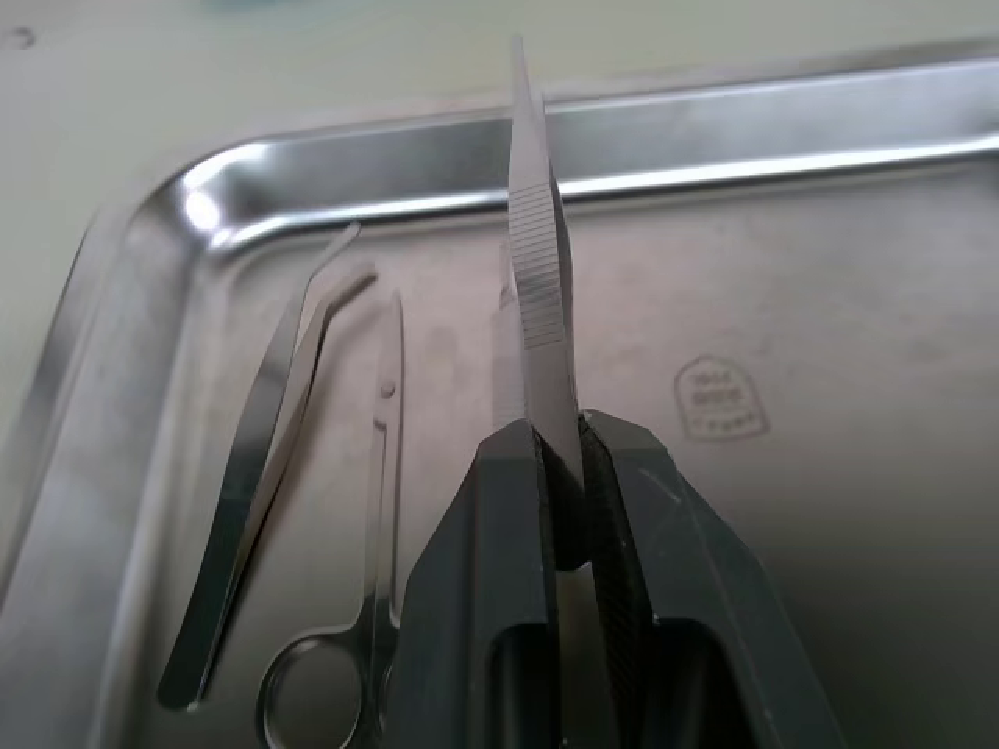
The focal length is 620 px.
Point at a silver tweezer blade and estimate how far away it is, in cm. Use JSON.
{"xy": [278, 394], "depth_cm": 14.8}
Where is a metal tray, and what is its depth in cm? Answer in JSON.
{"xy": [785, 230], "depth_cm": 16.9}
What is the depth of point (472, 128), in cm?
16.6
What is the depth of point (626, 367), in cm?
14.6
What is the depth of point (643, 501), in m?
0.071
